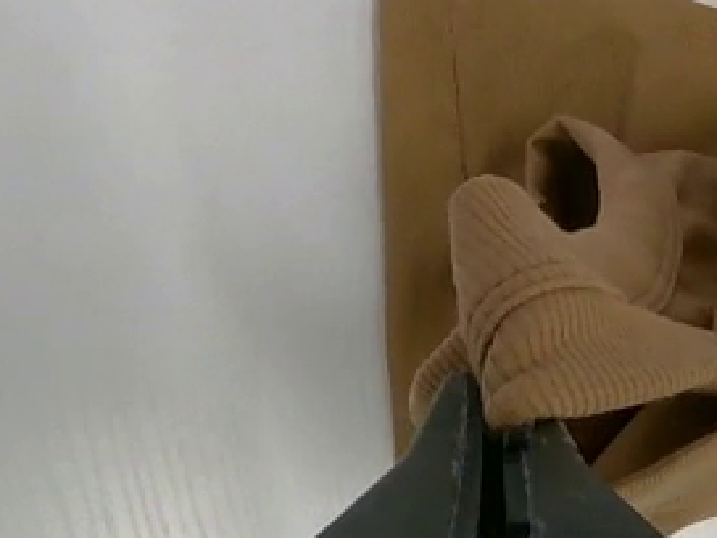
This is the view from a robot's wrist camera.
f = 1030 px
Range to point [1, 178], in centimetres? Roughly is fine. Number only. 35
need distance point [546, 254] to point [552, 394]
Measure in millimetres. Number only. 25
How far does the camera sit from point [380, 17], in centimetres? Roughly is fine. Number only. 36
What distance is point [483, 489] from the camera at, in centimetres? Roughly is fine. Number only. 10
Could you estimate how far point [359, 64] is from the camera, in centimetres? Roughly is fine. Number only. 36
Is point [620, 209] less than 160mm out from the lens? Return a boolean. False
